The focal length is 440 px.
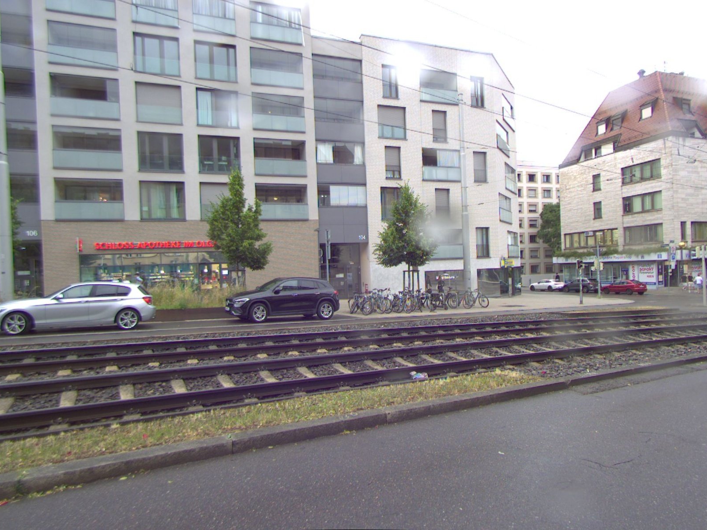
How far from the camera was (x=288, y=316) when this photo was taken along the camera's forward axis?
55.6 feet

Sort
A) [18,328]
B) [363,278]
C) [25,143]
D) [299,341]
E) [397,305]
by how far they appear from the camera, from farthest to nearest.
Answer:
[363,278], [25,143], [397,305], [18,328], [299,341]

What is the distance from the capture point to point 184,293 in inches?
684

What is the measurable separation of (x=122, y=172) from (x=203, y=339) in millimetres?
20484

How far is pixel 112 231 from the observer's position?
2580 centimetres

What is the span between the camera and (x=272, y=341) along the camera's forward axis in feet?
33.0

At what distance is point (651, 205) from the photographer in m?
44.6

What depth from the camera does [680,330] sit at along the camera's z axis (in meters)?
12.8

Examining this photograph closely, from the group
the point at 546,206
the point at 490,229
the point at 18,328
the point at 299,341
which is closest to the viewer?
the point at 299,341

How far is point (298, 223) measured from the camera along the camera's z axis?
29.4 metres

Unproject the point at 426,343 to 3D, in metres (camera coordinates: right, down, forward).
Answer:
(1.48, 1.54, 8.85)

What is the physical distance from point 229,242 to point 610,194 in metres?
45.4

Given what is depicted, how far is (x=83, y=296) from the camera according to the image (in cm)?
1291

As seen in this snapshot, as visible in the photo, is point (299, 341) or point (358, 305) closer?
point (299, 341)

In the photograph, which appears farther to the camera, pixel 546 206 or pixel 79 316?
pixel 546 206

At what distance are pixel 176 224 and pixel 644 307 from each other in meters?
25.5

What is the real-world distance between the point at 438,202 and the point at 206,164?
665 inches

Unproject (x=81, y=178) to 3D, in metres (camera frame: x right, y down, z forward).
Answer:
(-16.55, -5.04, 26.69)

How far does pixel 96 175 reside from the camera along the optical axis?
25545mm

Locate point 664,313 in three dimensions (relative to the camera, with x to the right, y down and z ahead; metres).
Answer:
(13.33, 2.01, 18.47)

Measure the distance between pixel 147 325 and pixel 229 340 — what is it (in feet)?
17.2

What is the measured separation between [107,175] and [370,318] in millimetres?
19194

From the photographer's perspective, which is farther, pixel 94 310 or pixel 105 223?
pixel 105 223
